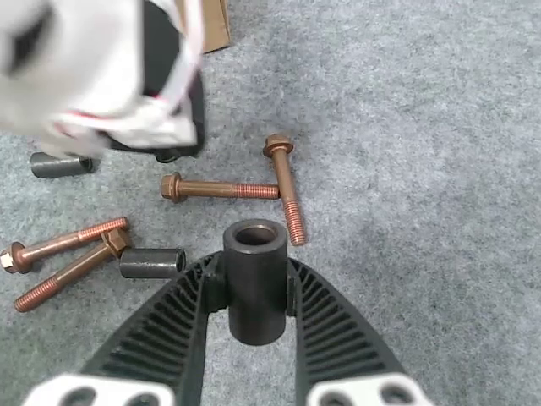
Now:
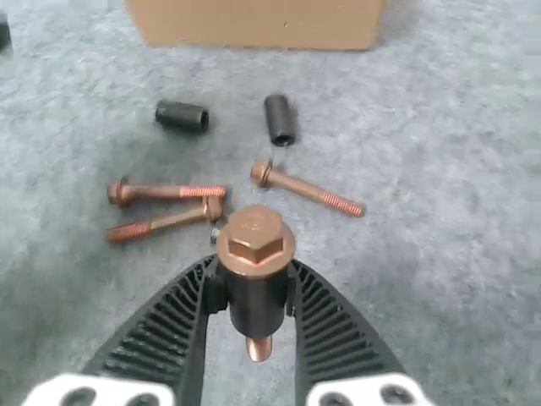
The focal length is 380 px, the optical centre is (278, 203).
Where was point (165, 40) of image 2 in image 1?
hidden
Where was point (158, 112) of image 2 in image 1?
[35, 169]
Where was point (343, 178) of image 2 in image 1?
[238, 171]
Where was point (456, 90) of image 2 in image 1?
[320, 59]
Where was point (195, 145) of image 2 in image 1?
[84, 187]
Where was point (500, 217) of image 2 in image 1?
[387, 162]
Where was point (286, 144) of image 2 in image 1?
[173, 158]
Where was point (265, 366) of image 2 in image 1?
[211, 376]
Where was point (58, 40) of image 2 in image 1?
out of view
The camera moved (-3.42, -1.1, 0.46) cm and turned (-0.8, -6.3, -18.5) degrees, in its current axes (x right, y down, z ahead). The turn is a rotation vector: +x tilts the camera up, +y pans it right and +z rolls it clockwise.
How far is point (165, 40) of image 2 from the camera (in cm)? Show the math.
In image 1: hidden, so can't triangulate
Depth by eye ≈ 30.9 cm
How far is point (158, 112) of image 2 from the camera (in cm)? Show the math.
In image 1: (35, 169)
Lens distortion: small
Without the rotation = (35, 169) rotated by (0.8, 6.3, 18.5) degrees = (111, 101)
Parallax in x = 111 - 158 = -47 px
Pixels from centre = 111 - 278 = -167 px
Depth = (focal length · move right - pixels from centre · move ahead) / parallax = (380 · (-3.42) - (-167) · 0.46) / (-47) = (-1299.6 - (-76.82)) / (-47) = -1222.78 / (-47) = 26.0 cm
